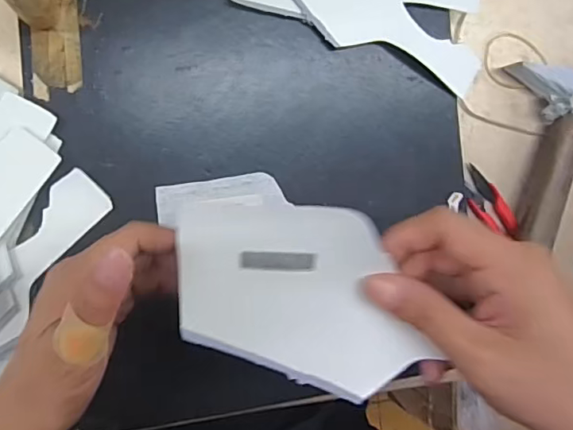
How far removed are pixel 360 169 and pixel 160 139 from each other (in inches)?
5.60

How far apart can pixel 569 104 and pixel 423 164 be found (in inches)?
4.86

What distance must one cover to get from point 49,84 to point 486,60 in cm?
33.0

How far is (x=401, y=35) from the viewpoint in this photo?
1.182ft

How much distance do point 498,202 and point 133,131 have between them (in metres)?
0.284

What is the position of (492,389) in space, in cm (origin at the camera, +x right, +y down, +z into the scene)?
(8.4, 7.0, 23.8)

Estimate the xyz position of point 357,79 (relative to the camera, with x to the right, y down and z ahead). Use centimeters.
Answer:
(5.0, -9.9, 36.5)

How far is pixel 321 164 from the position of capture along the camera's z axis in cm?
36.8

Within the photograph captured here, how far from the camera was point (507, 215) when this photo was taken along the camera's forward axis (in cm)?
42.2

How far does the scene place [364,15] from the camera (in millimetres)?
354

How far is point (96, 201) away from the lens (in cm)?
32.7

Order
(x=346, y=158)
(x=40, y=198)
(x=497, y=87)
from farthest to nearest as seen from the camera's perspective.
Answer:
(x=497, y=87) → (x=346, y=158) → (x=40, y=198)

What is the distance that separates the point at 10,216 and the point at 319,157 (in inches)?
8.23

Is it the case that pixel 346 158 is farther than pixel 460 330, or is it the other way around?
pixel 346 158

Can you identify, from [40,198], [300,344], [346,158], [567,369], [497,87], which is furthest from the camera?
[497,87]

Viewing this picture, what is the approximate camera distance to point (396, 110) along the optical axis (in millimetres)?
373

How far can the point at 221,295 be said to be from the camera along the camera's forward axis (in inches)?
9.91

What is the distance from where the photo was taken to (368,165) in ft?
1.221

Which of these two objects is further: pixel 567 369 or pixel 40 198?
pixel 40 198

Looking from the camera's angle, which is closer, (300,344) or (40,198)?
(300,344)

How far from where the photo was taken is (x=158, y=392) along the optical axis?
35.3 cm

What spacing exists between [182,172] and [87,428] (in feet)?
0.582

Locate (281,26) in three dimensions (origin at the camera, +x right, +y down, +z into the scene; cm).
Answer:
(-0.4, -13.4, 34.8)
